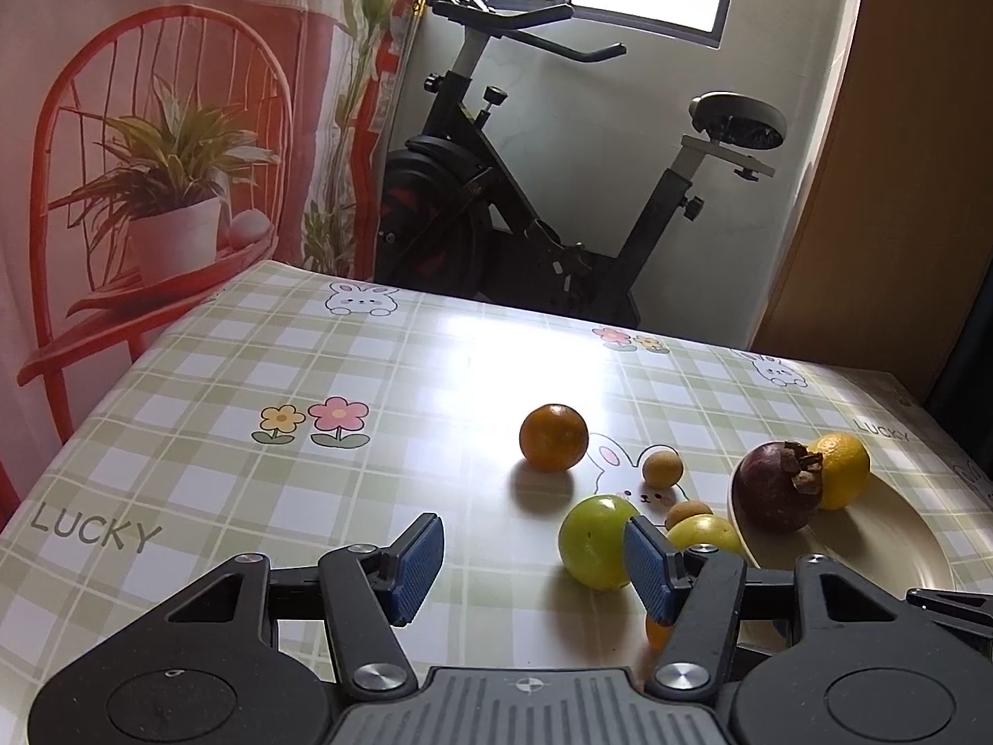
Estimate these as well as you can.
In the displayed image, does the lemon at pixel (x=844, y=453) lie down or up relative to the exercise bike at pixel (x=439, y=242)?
Down.
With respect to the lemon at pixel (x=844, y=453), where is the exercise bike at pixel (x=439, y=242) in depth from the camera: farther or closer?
Farther.
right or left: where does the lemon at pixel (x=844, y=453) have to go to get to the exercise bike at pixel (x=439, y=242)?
Left.
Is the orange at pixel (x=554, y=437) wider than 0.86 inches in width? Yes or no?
Yes.
